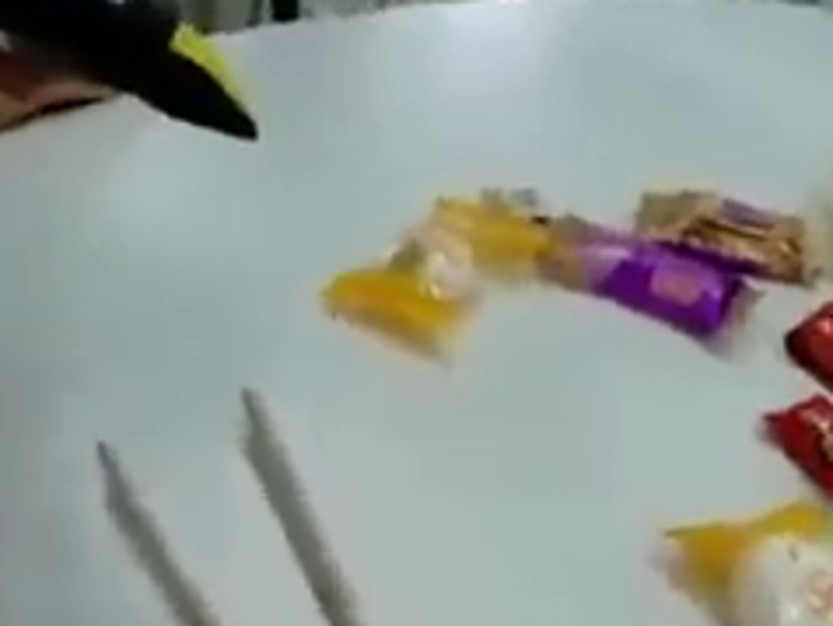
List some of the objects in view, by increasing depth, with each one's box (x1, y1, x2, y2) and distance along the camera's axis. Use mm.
purple candy bar: [564, 234, 752, 339], 249 mm
yellow snack package: [322, 224, 480, 357], 251 mm
yellow snack package: [427, 192, 553, 280], 275 mm

